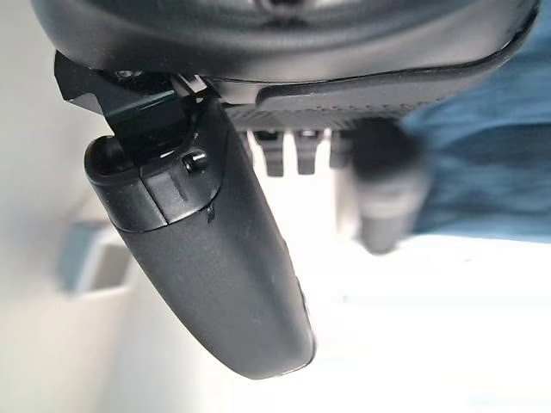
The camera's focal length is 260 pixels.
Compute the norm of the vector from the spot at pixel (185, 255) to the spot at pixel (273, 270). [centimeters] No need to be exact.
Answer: Best guess: 3cm.
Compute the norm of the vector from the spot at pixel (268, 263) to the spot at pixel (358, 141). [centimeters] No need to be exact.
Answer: Best guess: 12cm.
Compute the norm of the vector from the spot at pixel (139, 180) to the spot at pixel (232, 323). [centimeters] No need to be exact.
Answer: Best guess: 5cm.
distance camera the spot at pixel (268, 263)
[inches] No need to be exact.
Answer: Looks like 3in.
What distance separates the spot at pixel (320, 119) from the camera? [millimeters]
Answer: The camera is 78mm from the spot at pixel (320, 119).
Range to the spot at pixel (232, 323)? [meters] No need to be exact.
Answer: That's 0.09m.
